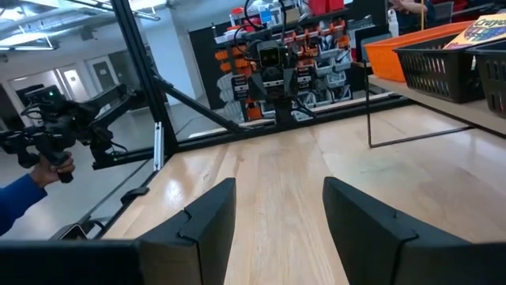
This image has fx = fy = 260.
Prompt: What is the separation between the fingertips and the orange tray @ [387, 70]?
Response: 372 millimeters

